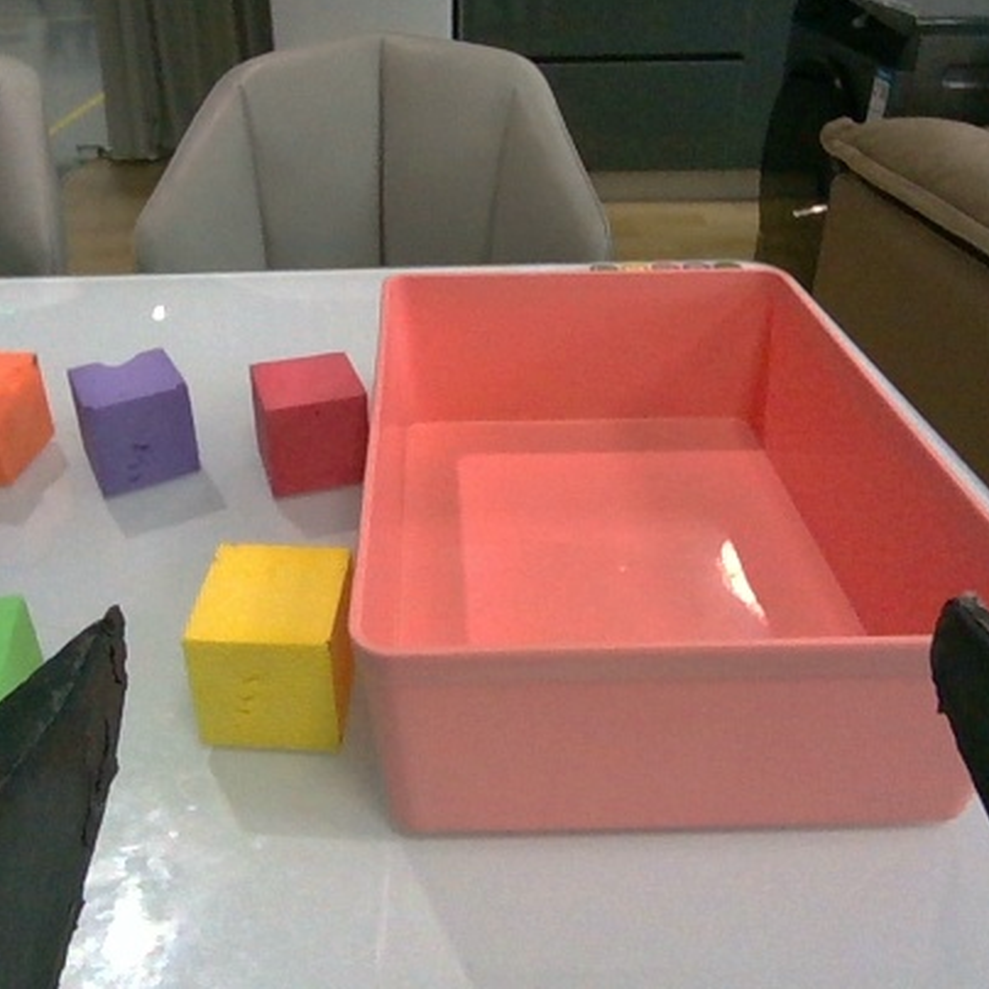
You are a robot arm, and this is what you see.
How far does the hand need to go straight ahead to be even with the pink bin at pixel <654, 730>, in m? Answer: 0.160m
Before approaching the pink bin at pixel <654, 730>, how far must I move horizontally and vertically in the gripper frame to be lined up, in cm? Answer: right 7.6cm; down 19.3cm
